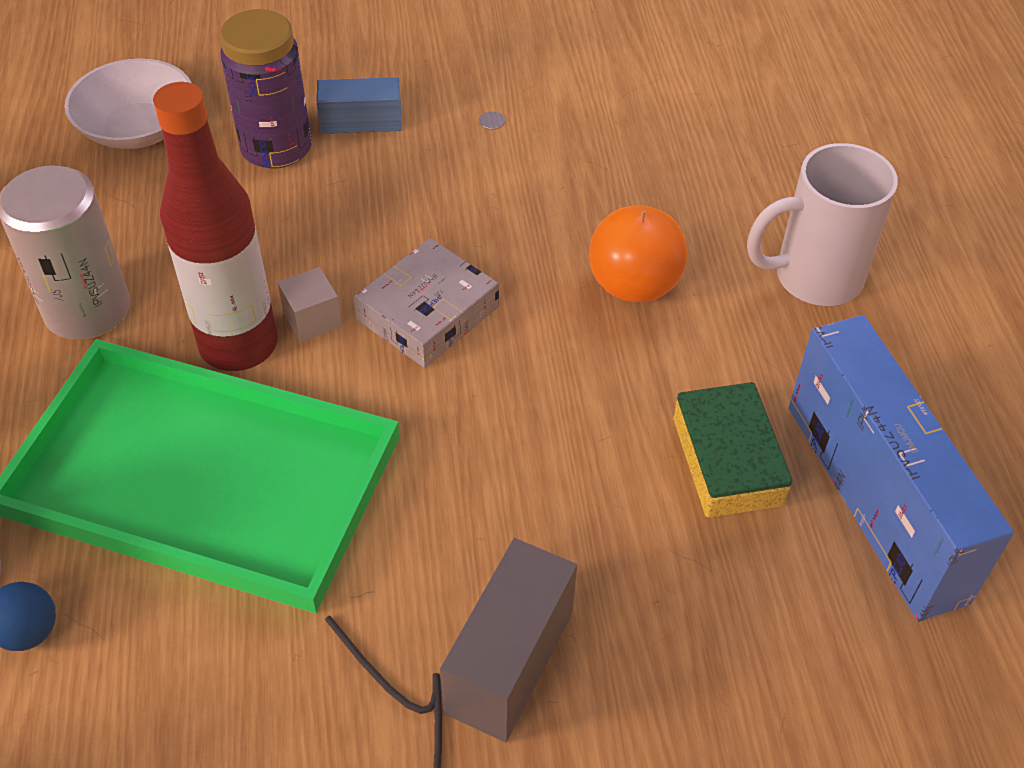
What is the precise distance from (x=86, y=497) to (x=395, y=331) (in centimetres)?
24.7

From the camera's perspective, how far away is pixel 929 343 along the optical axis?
96.6 cm

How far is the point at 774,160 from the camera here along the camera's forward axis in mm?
1092

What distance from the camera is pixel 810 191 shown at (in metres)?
0.919

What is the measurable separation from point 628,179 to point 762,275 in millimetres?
149

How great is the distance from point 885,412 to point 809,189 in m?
0.194

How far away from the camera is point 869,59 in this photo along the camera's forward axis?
1.180 meters

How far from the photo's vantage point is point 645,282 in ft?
3.102

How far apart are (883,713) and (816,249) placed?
0.346 metres

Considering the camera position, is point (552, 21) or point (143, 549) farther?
point (552, 21)

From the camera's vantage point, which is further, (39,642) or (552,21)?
(552,21)

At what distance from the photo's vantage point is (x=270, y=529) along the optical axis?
2.801 feet

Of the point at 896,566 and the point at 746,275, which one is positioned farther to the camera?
the point at 746,275

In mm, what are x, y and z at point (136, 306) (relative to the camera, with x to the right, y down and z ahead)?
(-290, -60, 981)

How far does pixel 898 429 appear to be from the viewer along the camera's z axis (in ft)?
2.633

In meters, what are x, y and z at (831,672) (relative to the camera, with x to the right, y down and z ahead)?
(0.201, 0.181, 0.796)

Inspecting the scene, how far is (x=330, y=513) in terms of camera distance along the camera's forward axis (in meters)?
0.862

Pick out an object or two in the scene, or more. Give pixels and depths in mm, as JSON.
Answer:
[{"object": "ball", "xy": [25, 616], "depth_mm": 773}, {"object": "can", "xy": [65, 251], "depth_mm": 885}]
